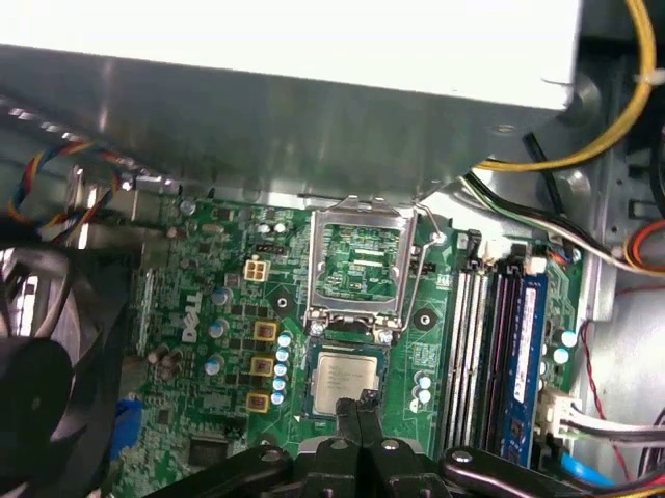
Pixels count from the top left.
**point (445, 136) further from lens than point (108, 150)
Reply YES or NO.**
NO

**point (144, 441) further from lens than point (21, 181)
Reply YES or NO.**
YES

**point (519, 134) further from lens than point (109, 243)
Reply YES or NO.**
NO

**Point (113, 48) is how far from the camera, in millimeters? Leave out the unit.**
76

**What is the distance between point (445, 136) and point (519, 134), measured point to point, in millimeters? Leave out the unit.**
16

